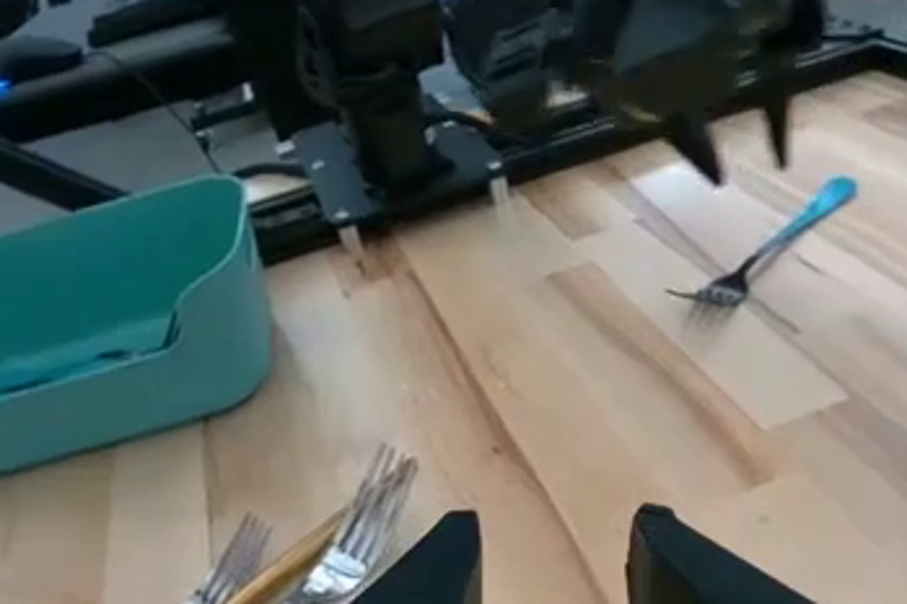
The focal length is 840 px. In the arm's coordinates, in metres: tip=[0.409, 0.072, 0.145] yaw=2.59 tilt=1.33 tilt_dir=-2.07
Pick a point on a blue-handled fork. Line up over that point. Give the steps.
Blue-handled fork: at (724, 291)
Spot straight below the gripper: below the image
Gap right in the image ≈ 0.084 m
Gap up in the image ≈ 0.305 m
Image right, in the arm's axes = (cos(yaw), sin(yaw)) = (cos(2.59), sin(2.59)) = (-0.852, 0.524)
Image up, in the arm's axes = (-sin(yaw), cos(yaw)) = (-0.524, -0.852)
Move = gap right · image right + gap up · image up = 0.084 · (-0.852, 0.524) + 0.305 · (-0.524, -0.852) = (-0.231, -0.216) m
New position = tip + move = (0.409, 0.072) + (-0.231, -0.216) = (0.178, -0.144) m
Distance to move = √((-0.231)² + (-0.216)²) = 0.316 m
Lined up before moving (within 0.02 m)? 0.316 ≥ 0.02, so no
